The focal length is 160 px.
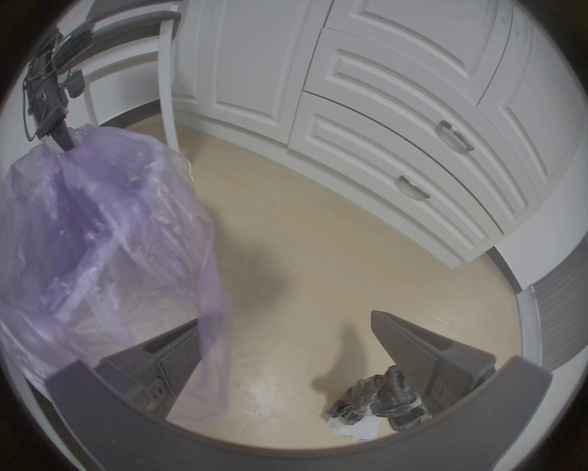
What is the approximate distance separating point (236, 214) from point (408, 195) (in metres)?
0.490

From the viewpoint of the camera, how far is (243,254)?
0.327 meters

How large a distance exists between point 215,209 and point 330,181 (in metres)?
0.368

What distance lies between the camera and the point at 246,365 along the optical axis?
0.212 m

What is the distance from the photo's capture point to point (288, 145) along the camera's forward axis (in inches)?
18.89

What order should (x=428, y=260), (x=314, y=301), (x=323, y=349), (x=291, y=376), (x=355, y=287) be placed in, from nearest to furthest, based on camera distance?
(x=291, y=376)
(x=323, y=349)
(x=314, y=301)
(x=355, y=287)
(x=428, y=260)

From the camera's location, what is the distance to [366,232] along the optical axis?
1.517ft

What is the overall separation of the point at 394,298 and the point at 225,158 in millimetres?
686

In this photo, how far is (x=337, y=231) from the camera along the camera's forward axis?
433mm

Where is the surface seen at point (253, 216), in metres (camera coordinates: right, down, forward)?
(-0.102, -0.049, 0.391)

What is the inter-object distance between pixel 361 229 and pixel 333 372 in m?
0.381

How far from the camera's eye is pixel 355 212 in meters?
0.501

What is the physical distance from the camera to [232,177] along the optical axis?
45.6cm

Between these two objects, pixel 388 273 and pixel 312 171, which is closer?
pixel 388 273

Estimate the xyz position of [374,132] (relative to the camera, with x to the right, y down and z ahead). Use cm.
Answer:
(20.7, -26.5, 33.8)

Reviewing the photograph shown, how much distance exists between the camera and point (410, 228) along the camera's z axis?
0.476 meters

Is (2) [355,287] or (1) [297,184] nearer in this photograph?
(2) [355,287]

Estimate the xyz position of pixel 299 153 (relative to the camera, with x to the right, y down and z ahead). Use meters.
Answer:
(0.020, -0.268, 0.485)

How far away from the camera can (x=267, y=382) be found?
203mm

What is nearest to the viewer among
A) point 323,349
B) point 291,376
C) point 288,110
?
point 291,376

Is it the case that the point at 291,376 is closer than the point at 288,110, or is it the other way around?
the point at 291,376

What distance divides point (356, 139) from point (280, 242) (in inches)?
13.41

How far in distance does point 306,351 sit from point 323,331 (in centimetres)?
5.0
